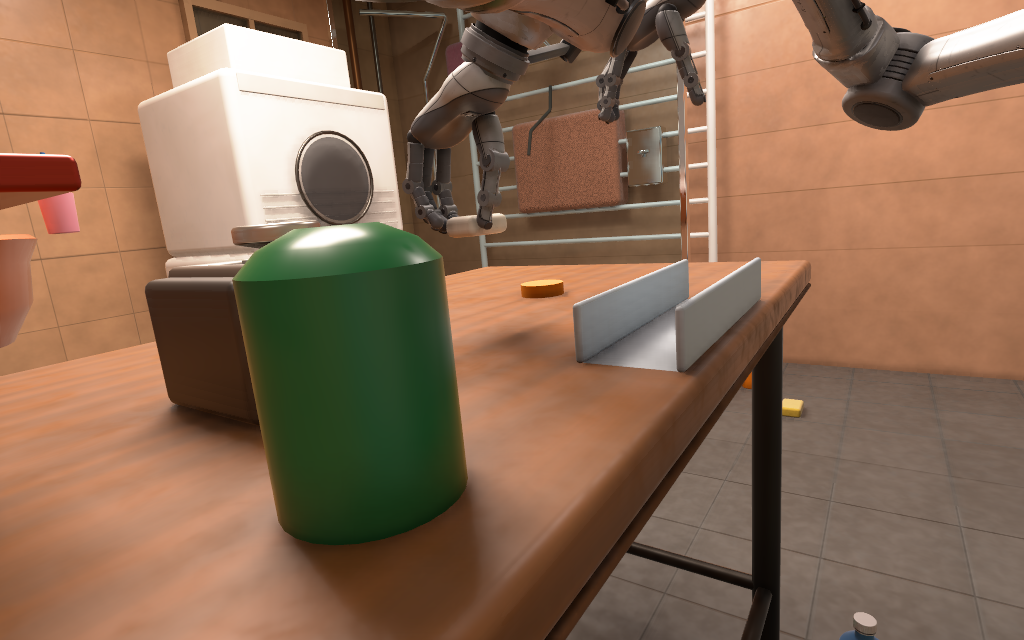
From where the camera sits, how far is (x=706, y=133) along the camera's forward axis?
2.888 m

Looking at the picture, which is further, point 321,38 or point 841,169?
point 321,38

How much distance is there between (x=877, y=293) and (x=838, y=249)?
27.4cm

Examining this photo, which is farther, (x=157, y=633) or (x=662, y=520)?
(x=662, y=520)

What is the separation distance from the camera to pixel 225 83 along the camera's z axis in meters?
2.024

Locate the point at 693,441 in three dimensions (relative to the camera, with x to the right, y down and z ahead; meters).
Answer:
(0.126, 0.084, 0.377)

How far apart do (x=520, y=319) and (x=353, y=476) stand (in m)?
0.440

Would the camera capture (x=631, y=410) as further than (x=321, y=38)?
No

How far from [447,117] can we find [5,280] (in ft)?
3.717

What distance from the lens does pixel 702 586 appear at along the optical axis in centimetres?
130.9

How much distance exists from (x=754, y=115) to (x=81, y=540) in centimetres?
309.3

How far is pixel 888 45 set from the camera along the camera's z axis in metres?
0.703

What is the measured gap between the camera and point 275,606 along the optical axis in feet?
0.620

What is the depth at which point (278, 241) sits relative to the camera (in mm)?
222

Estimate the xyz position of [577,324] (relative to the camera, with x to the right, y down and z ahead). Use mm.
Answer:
(53, 4, 436)

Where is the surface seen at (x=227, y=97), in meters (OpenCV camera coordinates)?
(-1.068, -0.835, 2.034)

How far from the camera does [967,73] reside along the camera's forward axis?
633mm

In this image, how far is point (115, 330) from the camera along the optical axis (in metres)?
2.592

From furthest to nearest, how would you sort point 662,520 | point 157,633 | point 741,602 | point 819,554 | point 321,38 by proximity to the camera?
point 321,38 > point 662,520 > point 819,554 > point 741,602 > point 157,633

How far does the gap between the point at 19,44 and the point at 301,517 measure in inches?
121.91

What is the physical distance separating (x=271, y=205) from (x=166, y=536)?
2.175 metres

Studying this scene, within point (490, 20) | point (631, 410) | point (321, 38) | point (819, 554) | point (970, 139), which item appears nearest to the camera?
point (631, 410)

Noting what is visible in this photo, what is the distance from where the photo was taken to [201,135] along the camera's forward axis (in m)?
2.169
